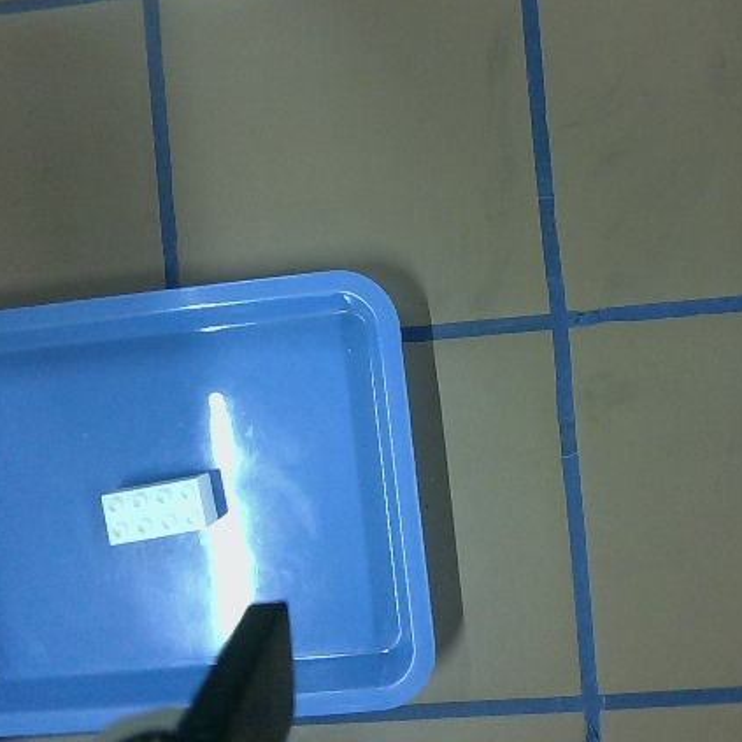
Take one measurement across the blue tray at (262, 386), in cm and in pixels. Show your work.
Actual size ≈ 25.7 cm
Edge pixels: (135, 295), (178, 703)
Apparent size = sqrt((178 - 135)^2 + (703 - 295)^2) = 410 px
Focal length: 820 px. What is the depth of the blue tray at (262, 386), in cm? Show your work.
Distance from the camera = focal length * actual size / apparent size = 820 * 25.7 / 410 = 51.4 cm
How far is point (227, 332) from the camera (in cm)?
52.6
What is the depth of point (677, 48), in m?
0.51
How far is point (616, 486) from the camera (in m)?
0.51
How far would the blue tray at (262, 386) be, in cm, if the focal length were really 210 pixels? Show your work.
Distance from the camera = focal length * actual size / apparent size = 210 * 25.7 / 410 = 13.2 cm
